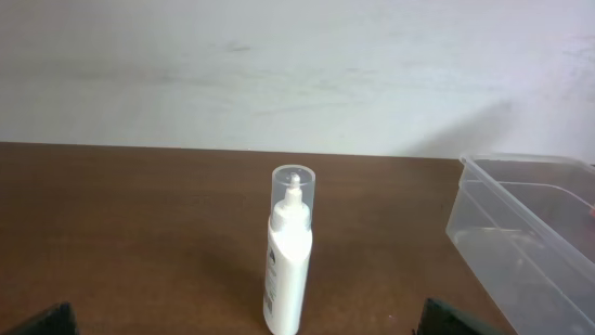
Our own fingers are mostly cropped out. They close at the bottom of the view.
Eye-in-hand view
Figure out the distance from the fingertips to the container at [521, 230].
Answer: 29.8 centimetres
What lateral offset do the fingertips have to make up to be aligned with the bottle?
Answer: 2.7 centimetres to the right
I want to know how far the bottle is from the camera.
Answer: 24.5 centimetres
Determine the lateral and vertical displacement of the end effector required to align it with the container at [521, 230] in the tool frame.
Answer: 22.5 centimetres to the right, 8.2 centimetres down
